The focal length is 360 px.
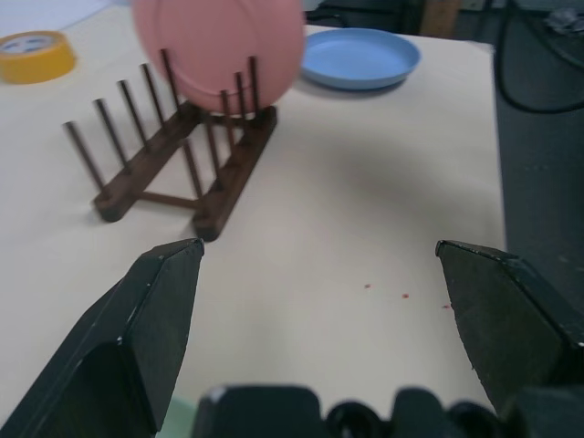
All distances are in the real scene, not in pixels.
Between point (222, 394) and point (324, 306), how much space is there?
0.22 metres

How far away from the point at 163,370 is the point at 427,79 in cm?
53.7

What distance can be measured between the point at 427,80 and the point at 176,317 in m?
0.52

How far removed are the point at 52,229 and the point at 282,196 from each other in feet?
0.70

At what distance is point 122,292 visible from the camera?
6.8cm

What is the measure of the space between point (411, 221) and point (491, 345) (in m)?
0.25

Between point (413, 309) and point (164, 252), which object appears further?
point (413, 309)

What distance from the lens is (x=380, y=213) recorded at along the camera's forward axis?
0.33 m

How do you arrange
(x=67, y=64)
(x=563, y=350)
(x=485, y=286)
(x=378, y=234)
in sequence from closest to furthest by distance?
(x=563, y=350) < (x=485, y=286) < (x=378, y=234) < (x=67, y=64)

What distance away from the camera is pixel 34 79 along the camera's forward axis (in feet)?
1.72

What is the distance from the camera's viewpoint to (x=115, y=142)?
30.6 centimetres

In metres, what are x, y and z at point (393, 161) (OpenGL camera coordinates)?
(0.106, 0.061, -0.376)

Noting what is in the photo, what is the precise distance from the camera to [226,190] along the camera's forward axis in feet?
1.05

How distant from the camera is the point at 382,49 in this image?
1.812 ft

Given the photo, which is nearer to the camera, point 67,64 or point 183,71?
point 183,71

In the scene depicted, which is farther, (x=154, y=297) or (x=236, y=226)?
(x=236, y=226)

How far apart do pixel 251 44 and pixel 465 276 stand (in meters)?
0.31

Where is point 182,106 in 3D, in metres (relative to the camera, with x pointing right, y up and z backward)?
(-0.129, 0.135, -0.425)

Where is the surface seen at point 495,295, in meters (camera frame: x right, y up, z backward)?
(0.045, -0.016, -0.078)

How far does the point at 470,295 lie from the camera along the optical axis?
8.9 cm

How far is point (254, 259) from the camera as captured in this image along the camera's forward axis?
297 mm

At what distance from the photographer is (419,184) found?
1.151 feet

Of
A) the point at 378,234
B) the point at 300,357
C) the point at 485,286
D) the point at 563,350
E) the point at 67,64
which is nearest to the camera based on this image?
the point at 563,350
